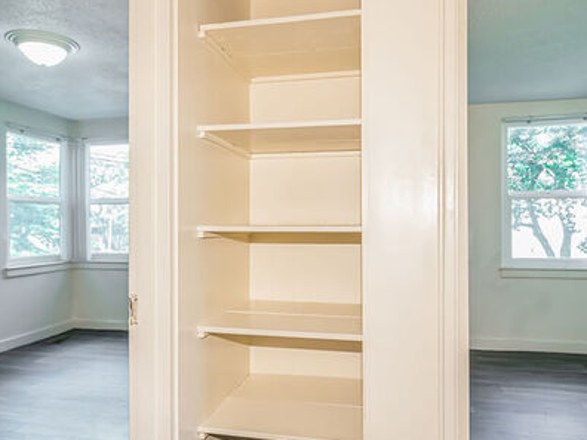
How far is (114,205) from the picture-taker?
540 cm

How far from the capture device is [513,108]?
4.35 meters

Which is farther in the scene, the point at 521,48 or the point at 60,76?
the point at 60,76

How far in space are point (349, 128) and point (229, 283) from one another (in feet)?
2.68

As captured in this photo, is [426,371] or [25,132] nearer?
[426,371]

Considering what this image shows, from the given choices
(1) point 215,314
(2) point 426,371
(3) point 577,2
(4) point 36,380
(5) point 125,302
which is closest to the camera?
(2) point 426,371

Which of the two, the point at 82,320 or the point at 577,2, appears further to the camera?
the point at 82,320

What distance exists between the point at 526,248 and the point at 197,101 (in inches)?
149

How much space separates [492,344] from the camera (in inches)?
174

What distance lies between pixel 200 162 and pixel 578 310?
158 inches

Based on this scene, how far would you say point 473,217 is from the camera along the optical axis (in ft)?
14.7

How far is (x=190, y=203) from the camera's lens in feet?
5.31

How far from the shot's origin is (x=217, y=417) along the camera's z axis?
1.77 m

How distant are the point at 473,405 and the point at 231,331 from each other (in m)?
2.19

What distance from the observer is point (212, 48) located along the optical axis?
178cm

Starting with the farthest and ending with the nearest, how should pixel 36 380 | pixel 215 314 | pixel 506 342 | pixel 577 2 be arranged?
pixel 506 342, pixel 36 380, pixel 577 2, pixel 215 314

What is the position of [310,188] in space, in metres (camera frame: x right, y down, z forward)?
(0.08, -0.14, 2.12)

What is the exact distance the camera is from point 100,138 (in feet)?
17.6

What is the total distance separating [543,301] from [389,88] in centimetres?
369

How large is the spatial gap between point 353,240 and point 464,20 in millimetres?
937

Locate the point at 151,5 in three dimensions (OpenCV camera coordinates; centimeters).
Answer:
(-43, -65, 147)

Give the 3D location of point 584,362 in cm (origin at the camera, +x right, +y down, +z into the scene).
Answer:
(248, 121, 406)

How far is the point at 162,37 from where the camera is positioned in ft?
4.82
